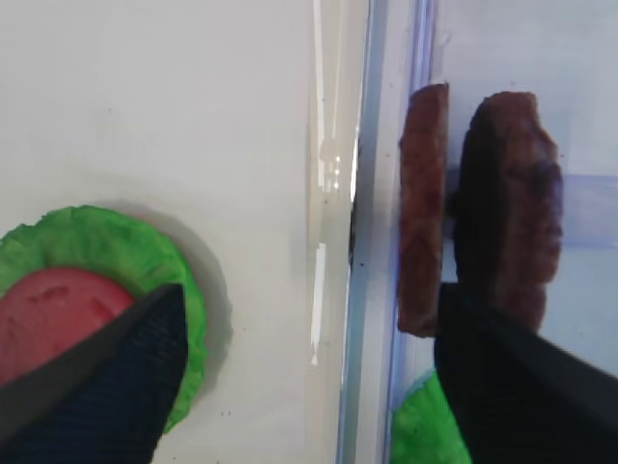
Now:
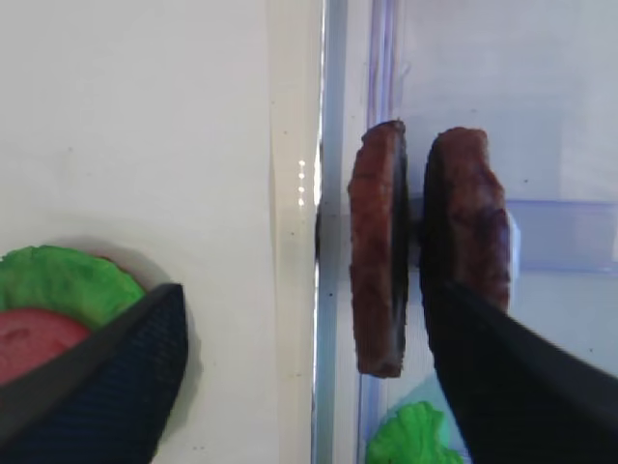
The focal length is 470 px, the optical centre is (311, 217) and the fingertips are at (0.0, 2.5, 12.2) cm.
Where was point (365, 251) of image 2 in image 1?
[417, 203]
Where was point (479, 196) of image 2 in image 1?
[534, 151]
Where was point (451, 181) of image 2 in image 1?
[503, 139]
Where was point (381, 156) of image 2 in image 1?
[435, 111]
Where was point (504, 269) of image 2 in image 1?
[557, 223]
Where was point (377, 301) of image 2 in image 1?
[426, 254]
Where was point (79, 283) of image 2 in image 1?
[117, 244]
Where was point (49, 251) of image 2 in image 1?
[89, 212]
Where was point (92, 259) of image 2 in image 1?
[130, 221]
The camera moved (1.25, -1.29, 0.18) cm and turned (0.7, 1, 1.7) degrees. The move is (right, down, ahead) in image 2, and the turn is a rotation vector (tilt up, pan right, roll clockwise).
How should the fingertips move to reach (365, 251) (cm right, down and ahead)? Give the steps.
Same point in image 1: (417, 203)
Lens distortion: small
With the camera's turn undone = (417, 203) rotated by (-0.7, -1, -1.7) degrees = (408, 206)
Parallax in y = 206 - 251 = -45 px
Pixels from centre = 206 - 217 = -11 px
Depth = (focal length × move down - pixels from centre × move ahead) / parallax = (470 × (-1.29) - (-11) × 0.18) / (-45) = (-606.3 - (-1.98)) / (-45) = -604.32 / (-45) = 13.4 cm
Right of the camera = (x - centre x) × depth / focal length = (365 - 311) × 13.4 / 470 = 1.5 cm
Down from the camera = (y - centre y) × depth / focal length = (251 - 217) × 13.4 / 470 = 1.0 cm
Offset = (right, down, depth) - fingertips = (1.5, 1.0, 13.4) - (0.0, 2.5, 12.2) = (1.5, -1.5, 1.2) cm
Would the fingertips close on that exact spot? no
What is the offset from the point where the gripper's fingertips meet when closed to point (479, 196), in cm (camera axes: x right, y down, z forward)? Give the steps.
Same point in image 1: (534, 151)
Lens distortion: small
With the camera's turn undone = (534, 151) rotated by (-0.7, -1, -1.7) degrees = (522, 151)
Parallax in y = 151 - 196 = -45 px
Pixels from centre = 151 - 217 = -66 px
Depth = (focal length × move down - pixels from centre × move ahead) / parallax = (470 × (-1.29) - (-66) × 0.18) / (-45) = (-606.3 - (-11.88)) / (-45) = -594.42 / (-45) = 13.2 cm
Right of the camera = (x - centre x) × depth / focal length = (479 - 311) × 13.2 / 470 = 4.7 cm
Down from the camera = (y - centre y) × depth / focal length = (196 - 217) × 13.2 / 470 = -0.6 cm
Offset = (right, down, depth) - fingertips = (4.7, -0.6, 13.2) - (0.0, 2.5, 12.2) = (4.7, -3.1, 1.0) cm
Would the fingertips close on that exact spot? no
